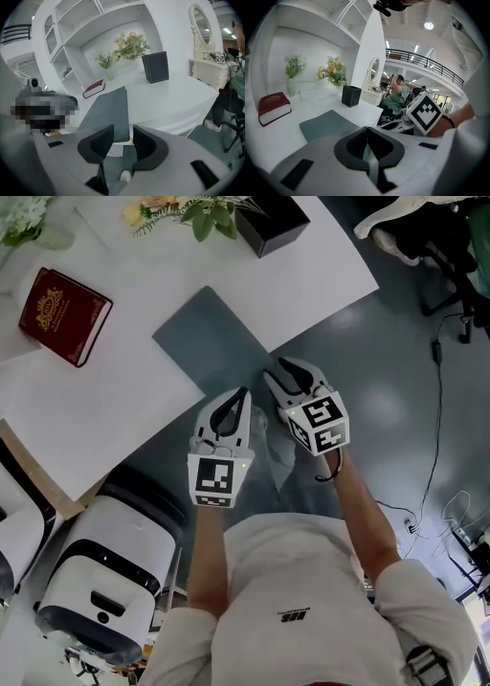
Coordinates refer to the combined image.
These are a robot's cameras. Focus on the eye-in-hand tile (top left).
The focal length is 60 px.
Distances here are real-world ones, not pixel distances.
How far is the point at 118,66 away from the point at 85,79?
367 mm

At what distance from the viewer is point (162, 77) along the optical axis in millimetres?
226

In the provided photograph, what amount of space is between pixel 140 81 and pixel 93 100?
29.2 cm

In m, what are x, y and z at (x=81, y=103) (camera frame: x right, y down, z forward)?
(-0.281, 0.040, 0.373)

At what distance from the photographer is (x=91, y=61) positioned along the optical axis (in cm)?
59.5

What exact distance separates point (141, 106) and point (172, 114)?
0.083 metres

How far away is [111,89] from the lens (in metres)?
0.362

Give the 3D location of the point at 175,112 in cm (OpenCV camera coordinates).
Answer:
(12.1, 3.4, 11.1)

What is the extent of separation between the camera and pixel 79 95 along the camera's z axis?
60.5cm

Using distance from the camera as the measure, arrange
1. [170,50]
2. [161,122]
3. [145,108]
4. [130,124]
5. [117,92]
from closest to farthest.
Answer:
[161,122] < [130,124] < [145,108] < [117,92] < [170,50]

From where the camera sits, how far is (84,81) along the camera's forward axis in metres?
0.522

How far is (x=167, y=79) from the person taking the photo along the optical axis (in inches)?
8.90

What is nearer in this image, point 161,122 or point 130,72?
point 161,122

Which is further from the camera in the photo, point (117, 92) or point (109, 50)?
point (109, 50)

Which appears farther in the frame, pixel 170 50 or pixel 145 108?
pixel 170 50

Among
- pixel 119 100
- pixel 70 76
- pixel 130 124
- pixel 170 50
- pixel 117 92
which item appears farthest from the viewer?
pixel 70 76

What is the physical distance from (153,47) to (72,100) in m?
0.639

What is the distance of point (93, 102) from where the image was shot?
12.54 inches

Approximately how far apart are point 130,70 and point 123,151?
964mm

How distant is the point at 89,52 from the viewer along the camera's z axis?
539 mm

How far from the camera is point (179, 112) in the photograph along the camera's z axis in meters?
0.106

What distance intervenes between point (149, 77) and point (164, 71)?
70mm

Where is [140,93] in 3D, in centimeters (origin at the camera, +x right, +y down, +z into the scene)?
(6.6, -1.8, 22.8)
